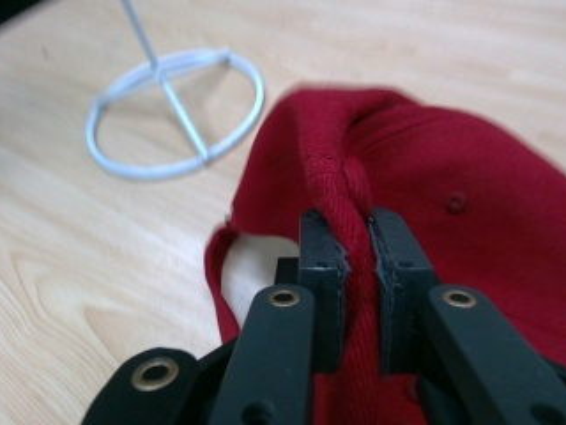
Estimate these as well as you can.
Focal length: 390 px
How do pixel [271, 261] and the red cap at [506, 220] compare, which is closer to the camera?
The red cap at [506, 220] is closer to the camera.

Hey, which is nearer the camera, pixel [536, 241] or pixel [351, 222]?
Pixel [351, 222] is closer.

Could you check if pixel [156, 310] is closer to the camera than 30cm? Write 1 for yes and 0 for no.
1

